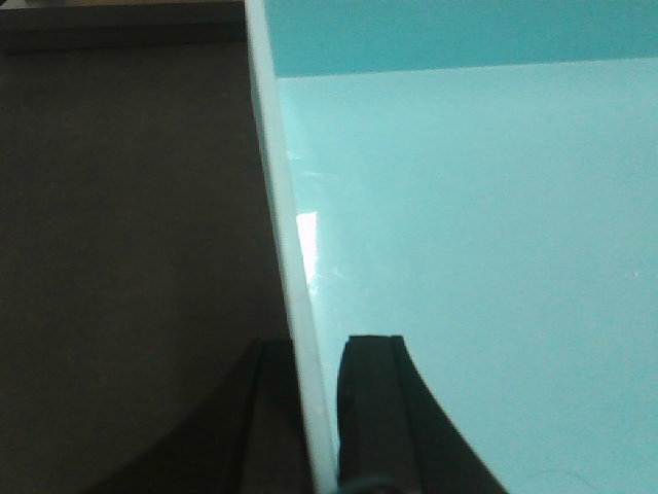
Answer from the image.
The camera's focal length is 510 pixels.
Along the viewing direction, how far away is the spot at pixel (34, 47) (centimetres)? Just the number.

82.5

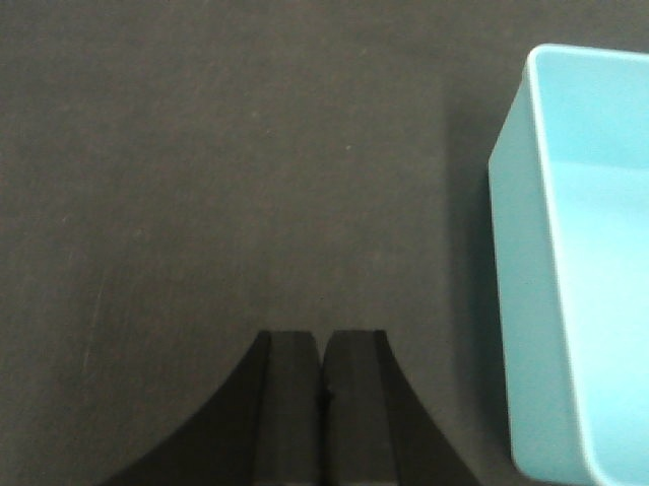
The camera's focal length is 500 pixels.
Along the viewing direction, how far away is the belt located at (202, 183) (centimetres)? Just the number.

37.4

